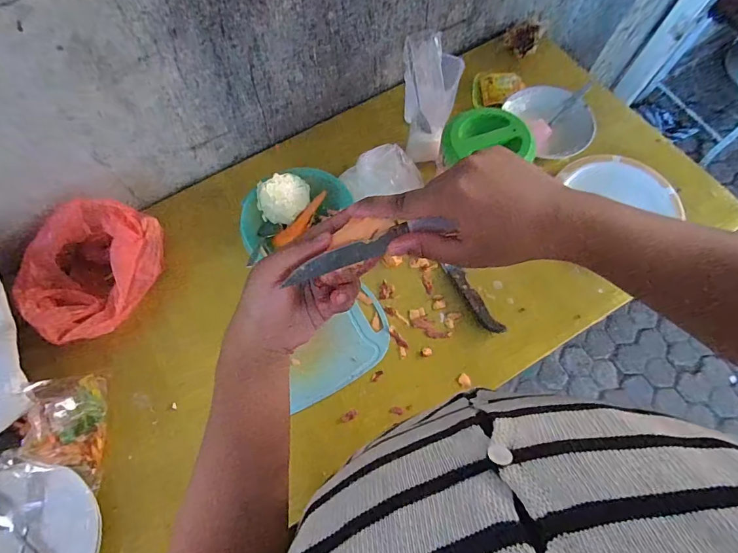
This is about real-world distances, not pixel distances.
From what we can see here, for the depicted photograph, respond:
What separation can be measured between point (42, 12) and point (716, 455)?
27.86 inches

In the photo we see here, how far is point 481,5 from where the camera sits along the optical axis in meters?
0.868

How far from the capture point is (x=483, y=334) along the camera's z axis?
67.5cm

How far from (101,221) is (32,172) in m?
0.110

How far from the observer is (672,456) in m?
0.216

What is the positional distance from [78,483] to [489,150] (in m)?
0.654

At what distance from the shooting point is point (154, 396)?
63.1cm

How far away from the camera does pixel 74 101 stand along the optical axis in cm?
55.3

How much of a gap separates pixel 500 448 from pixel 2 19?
63.6 centimetres

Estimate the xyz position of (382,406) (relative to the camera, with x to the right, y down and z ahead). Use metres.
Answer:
(0.019, 0.200, 0.637)

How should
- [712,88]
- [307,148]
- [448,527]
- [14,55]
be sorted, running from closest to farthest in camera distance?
[448,527] → [14,55] → [307,148] → [712,88]

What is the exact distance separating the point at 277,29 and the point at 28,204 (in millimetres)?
478

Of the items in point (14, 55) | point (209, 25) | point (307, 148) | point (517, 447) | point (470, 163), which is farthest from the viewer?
point (307, 148)

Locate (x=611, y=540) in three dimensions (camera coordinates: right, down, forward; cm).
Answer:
(10.4, 11.5, 18.3)

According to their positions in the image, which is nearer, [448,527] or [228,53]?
[448,527]

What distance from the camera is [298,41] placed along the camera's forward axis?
0.686 meters

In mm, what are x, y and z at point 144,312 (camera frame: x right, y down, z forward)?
(-367, 59, 659)

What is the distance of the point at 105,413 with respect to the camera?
603 millimetres

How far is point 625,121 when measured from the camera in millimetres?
868

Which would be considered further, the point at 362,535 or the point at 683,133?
the point at 683,133

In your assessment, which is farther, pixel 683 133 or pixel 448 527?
pixel 683 133

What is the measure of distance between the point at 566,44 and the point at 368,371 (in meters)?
1.048

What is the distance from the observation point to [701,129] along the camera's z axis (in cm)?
173.0
